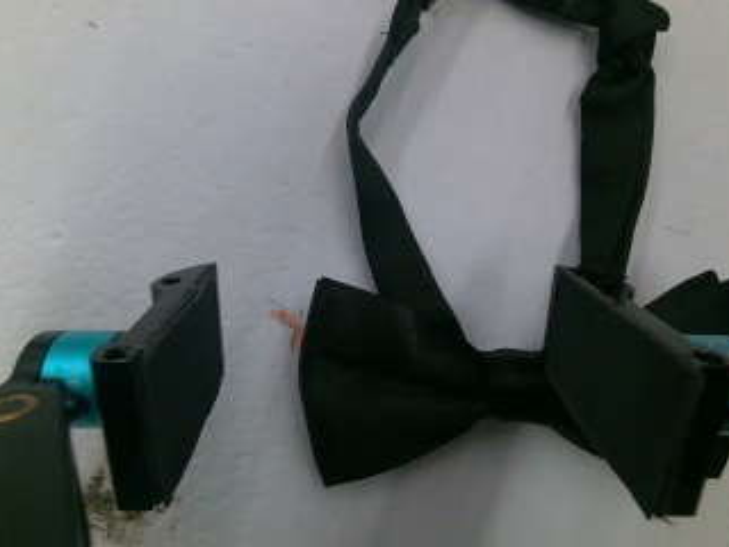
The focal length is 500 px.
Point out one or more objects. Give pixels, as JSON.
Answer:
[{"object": "black bow tie", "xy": [399, 381]}]

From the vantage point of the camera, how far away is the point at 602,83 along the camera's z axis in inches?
5.14

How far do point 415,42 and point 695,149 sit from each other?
80mm

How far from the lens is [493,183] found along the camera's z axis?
0.130m

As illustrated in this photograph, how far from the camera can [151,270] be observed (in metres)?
0.120

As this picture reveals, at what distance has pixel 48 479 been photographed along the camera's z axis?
4.9 cm

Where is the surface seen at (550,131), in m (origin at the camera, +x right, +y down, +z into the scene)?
(0.049, -0.038, 0.133)

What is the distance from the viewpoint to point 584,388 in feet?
0.273

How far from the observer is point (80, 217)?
12.0cm

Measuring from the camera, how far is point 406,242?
0.401 ft

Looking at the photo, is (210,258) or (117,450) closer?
(117,450)

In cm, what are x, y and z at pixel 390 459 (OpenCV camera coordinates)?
(0.6, 4.3, 11.5)

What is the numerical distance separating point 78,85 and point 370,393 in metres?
0.107

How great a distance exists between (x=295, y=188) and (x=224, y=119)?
26 millimetres

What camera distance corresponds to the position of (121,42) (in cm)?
12.6

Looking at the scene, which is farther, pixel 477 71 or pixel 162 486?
pixel 477 71

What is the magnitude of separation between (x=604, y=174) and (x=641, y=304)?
0.034 m
